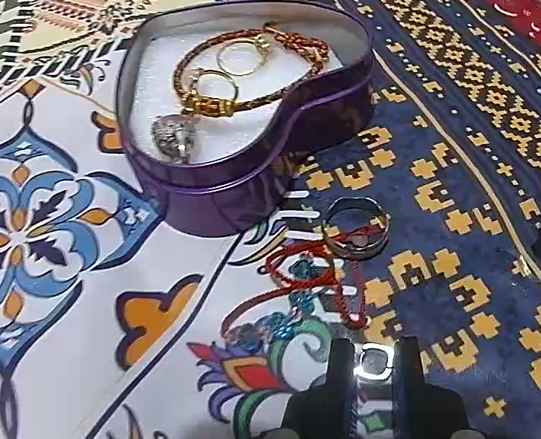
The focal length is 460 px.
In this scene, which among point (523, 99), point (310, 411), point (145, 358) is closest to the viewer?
point (310, 411)

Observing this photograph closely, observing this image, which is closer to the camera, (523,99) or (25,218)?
(25,218)

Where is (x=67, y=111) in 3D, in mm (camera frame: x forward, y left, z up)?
(194, 96, 49)

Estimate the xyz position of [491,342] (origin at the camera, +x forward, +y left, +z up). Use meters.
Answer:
(0.120, -0.064, -0.037)

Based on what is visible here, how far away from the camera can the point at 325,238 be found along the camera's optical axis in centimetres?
14.9

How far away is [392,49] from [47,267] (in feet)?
0.585

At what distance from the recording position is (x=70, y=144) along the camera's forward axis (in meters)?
0.183

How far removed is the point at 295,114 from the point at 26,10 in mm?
212

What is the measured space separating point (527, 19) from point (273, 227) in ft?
0.663

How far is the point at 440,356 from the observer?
12.1 centimetres

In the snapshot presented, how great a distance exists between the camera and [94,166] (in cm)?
17.6

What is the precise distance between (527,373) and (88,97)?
21.0 cm

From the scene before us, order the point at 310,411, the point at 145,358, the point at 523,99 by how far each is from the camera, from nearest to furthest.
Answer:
the point at 310,411
the point at 145,358
the point at 523,99

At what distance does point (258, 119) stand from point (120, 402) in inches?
3.67

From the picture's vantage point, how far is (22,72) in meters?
0.206

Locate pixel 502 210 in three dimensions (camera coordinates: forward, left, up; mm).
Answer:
(145, -81, 4)

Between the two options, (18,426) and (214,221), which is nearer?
(18,426)

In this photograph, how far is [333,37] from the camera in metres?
0.175

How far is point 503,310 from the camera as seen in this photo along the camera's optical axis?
12.6 centimetres

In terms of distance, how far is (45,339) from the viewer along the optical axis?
4.60 inches

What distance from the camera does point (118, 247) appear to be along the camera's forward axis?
151 mm

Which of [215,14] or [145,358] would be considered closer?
[145,358]

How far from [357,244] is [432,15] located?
15.4cm
